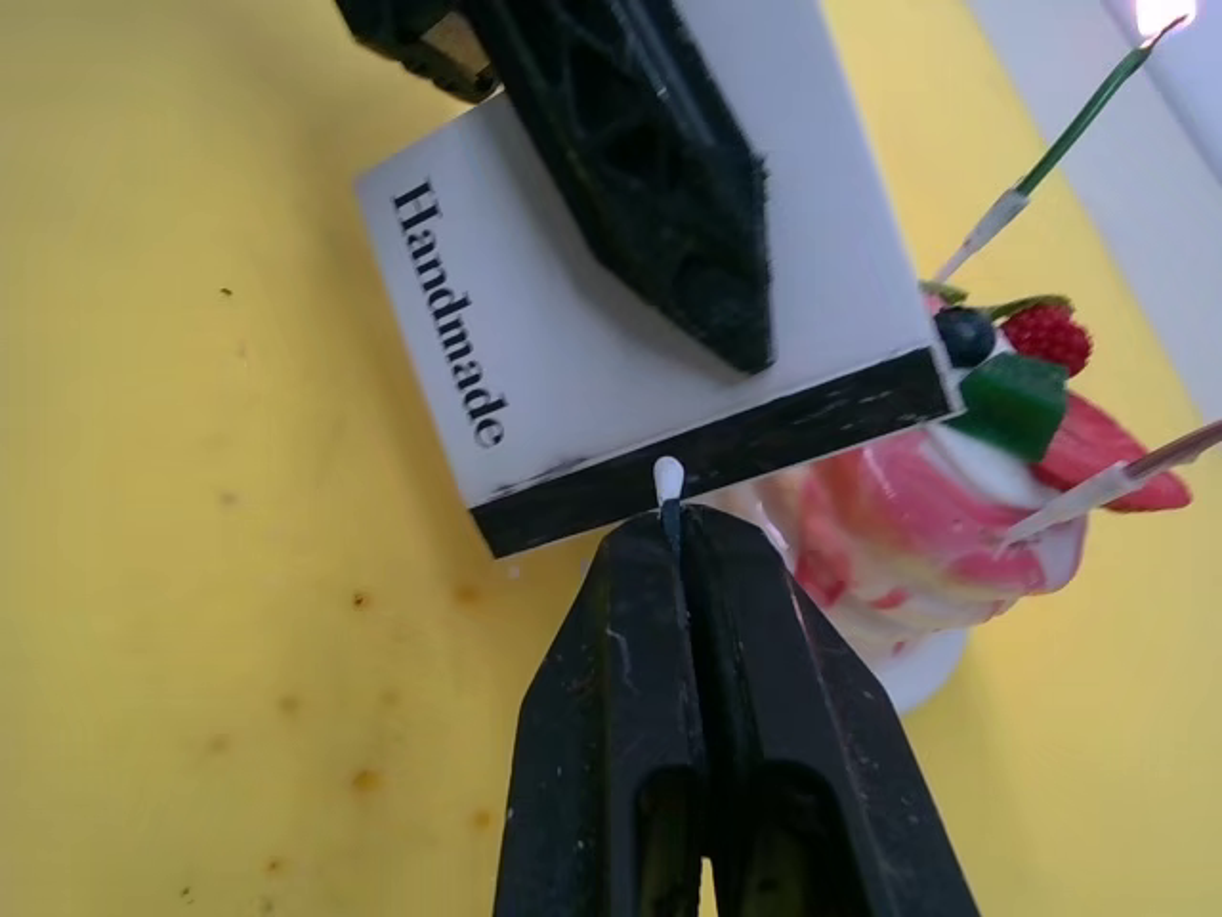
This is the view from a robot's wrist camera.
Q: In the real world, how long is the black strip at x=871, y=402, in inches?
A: 3.3
